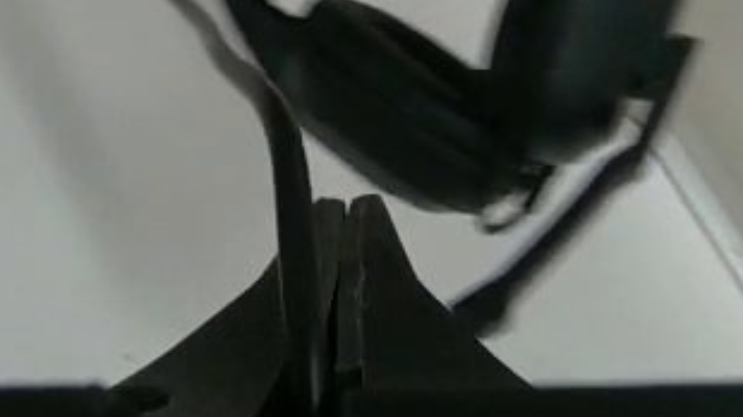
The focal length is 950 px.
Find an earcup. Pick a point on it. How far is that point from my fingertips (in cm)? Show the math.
Where the fingertips would meet: pixel (350, 218), depth ≈ 14.9 cm
Earcup: pixel (382, 94), depth ≈ 29.3 cm
Ahead = object depth - fingertip depth = 29.3 - 14.9 = 14.4 cm
Right of the fingertips ≈ 0.5 cm
Down from the fingertips ≈ -2.0 cm
Straight-line distance = √(ahead² + right² + down²) = √(14.4² + 0.5² + (-2.0)²) = 14.5 cm
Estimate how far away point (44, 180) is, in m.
0.52
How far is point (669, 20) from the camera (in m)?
0.28
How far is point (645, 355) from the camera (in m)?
0.59
